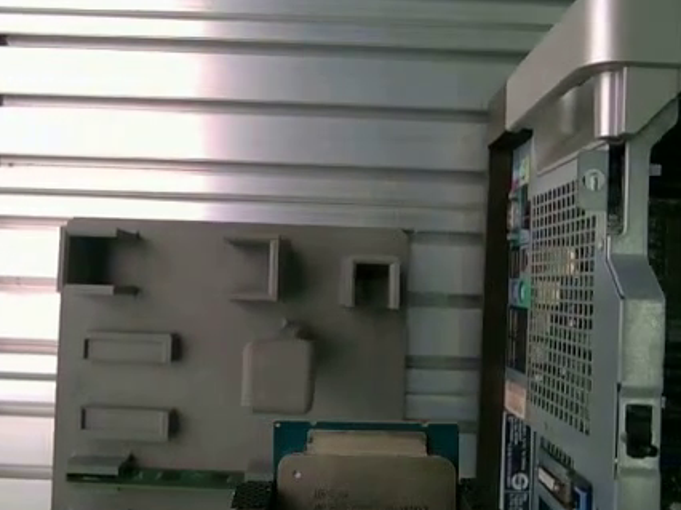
the spot at pixel x=434, y=229 compared to the spot at pixel x=614, y=358, nearer ... The spot at pixel x=614, y=358
the spot at pixel x=227, y=290 range from camera ... 40 cm
estimated depth of the spot at pixel x=291, y=179 ... 41 cm
the spot at pixel x=199, y=48 camera range ... 41 cm
